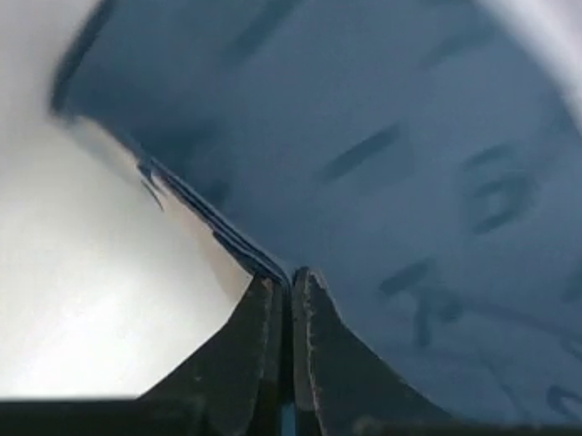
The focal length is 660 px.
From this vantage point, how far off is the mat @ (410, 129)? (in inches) 14.7
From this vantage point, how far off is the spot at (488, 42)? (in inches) 15.5
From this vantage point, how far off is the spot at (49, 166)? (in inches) 11.0
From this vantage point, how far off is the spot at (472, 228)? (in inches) 16.5
